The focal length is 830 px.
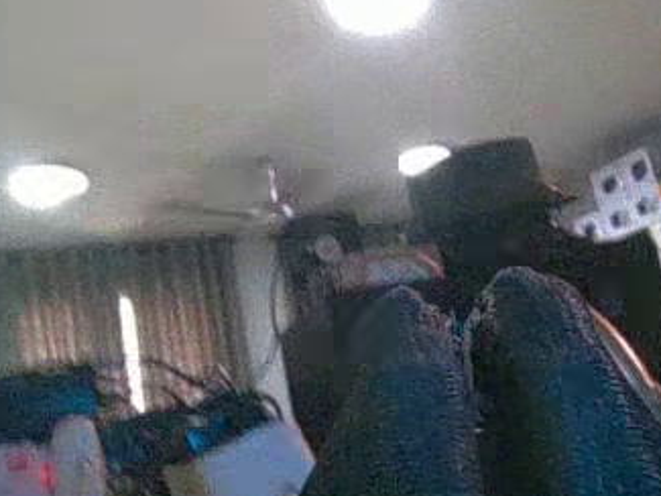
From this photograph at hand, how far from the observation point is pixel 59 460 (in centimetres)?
48.9

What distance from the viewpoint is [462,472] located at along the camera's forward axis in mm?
63

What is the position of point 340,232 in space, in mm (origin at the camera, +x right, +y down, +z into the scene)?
(10, -13, 790)

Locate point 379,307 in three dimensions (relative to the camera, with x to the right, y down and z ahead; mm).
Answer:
(5, 6, 87)

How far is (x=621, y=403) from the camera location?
6.6cm

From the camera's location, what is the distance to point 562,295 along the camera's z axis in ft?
0.272

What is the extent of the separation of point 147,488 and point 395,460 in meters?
0.468

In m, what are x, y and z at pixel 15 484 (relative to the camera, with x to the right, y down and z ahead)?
(-0.190, 0.144, 0.513)

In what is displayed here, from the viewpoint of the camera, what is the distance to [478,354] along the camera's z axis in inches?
3.32

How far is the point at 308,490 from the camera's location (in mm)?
69

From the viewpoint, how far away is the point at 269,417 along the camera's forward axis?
503 millimetres

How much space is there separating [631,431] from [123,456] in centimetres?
49.0

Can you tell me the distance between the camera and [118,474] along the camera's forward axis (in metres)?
0.503

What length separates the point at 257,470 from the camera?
1.574 ft
